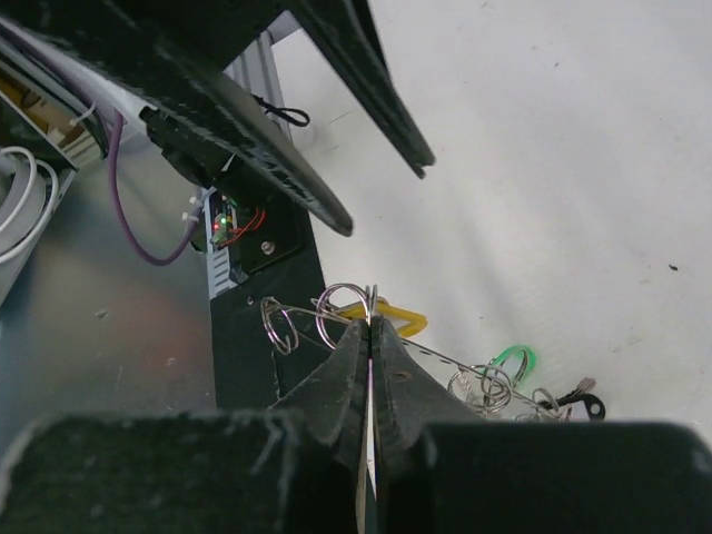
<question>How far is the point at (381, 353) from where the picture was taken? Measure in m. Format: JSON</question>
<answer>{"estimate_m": 0.108}</answer>
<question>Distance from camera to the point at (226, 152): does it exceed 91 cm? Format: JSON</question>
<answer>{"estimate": false}</answer>
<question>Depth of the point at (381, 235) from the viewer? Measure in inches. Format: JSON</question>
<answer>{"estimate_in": 17.0}</answer>
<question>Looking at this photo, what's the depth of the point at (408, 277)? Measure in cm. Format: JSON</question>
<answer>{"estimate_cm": 40.0}</answer>
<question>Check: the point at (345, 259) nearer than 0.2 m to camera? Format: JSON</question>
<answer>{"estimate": false}</answer>
